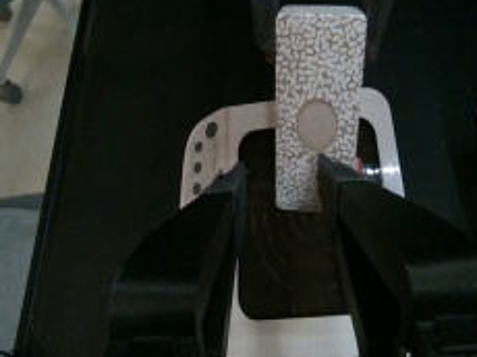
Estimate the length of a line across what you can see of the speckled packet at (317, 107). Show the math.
Physical size ≈ 3.6 cm
Edge pixels: (276, 107), (357, 107)
Apparent size = 357 - 276 = 81 px
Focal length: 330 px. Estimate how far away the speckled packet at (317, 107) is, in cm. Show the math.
Depth = focal length · physical size / apparent size = 330 · 3.6 / 81 = 14.7 cm
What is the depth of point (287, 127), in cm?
15.1
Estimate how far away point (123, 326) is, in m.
0.070
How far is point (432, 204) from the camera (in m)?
0.255
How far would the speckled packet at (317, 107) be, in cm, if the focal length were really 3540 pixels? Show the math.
Depth = focal length · physical size / apparent size = 3540 · 3.6 / 81 = 157.3 cm
